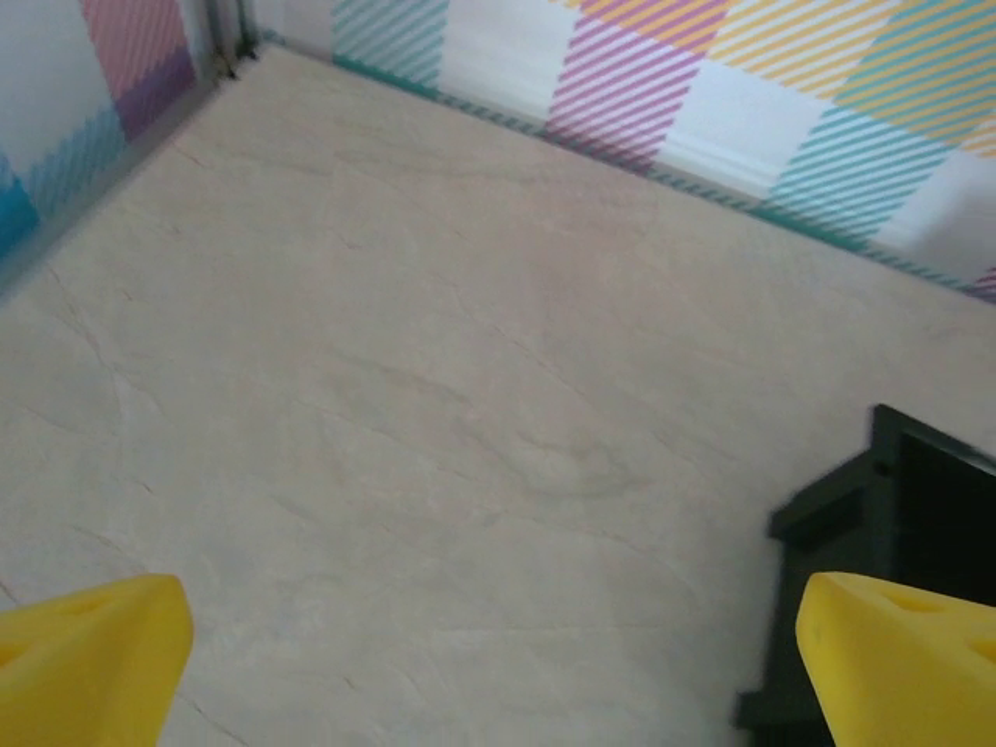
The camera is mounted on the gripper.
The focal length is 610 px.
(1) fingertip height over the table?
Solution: 6.8 in
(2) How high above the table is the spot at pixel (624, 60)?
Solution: 2.4 in
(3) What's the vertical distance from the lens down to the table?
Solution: 10.5 in
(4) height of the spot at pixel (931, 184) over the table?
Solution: 2.0 in
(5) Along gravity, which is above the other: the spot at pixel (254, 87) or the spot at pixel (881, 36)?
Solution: the spot at pixel (881, 36)
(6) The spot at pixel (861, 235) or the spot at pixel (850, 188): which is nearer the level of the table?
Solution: the spot at pixel (861, 235)
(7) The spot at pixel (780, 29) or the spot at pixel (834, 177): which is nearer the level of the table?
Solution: the spot at pixel (834, 177)
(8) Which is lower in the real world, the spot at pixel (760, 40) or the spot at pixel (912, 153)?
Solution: the spot at pixel (912, 153)
